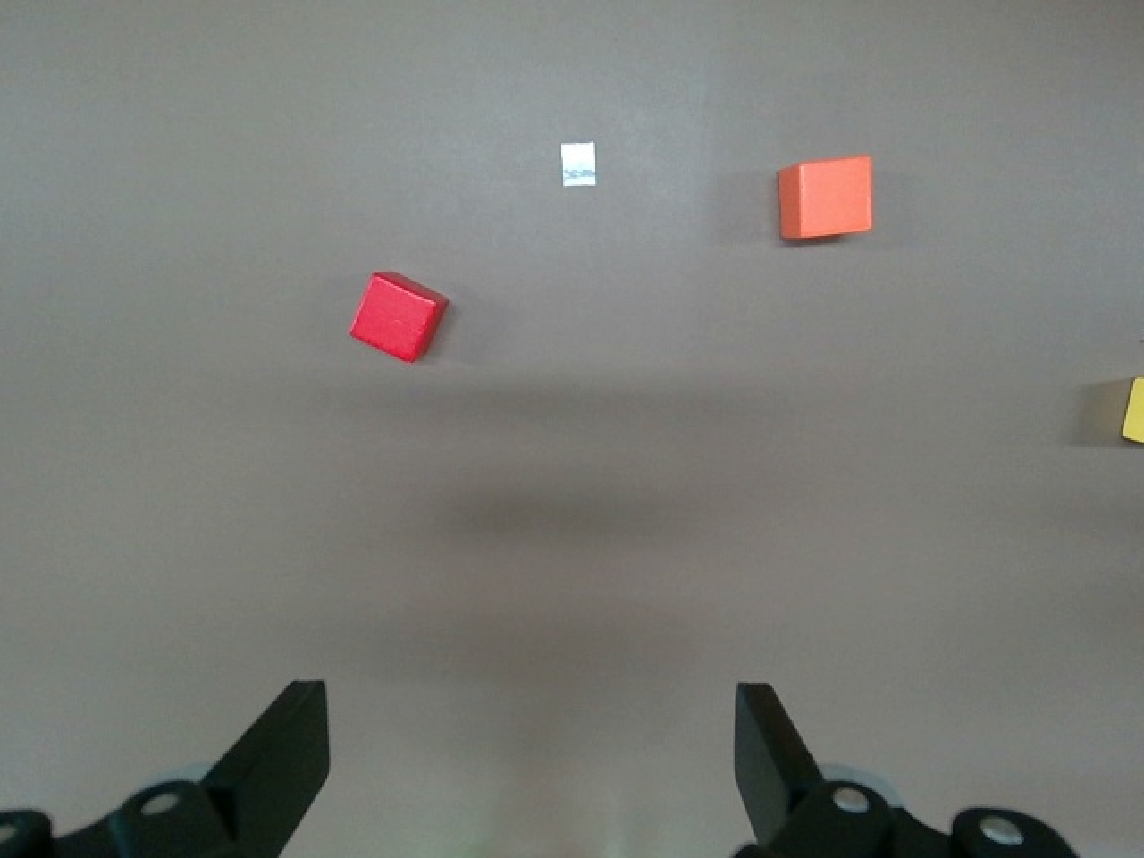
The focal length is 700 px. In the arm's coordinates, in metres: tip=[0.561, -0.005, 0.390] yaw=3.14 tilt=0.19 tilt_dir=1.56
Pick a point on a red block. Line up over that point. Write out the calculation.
Red block: pixel (399, 313)
Where the gripper would land: (563, 375)
Error right in the image: about -0.112 m
Error up in the image: about 0.057 m
Image right, in the arm's axes = (cos(yaw), sin(yaw)) = (cos(3.14), sin(3.14)) = (-1.000, 0.002)
Image up, in the arm's axes = (-sin(yaw), cos(yaw)) = (-0.002, -1.000)
Move = error right * image right + error up * image up = -0.112 * (-1.000, 0.002) + 0.057 * (-0.002, -1.000) = (0.112, -0.057) m
Goal = tip + move = (0.561, -0.005) + (0.112, -0.057) = (0.673, -0.062) m
Length of the move = sqrt(0.112^2 + (-0.057)^2) = 0.126 m
Already lined up (within 0.02 m)? 0.126 >= 0.02, so no
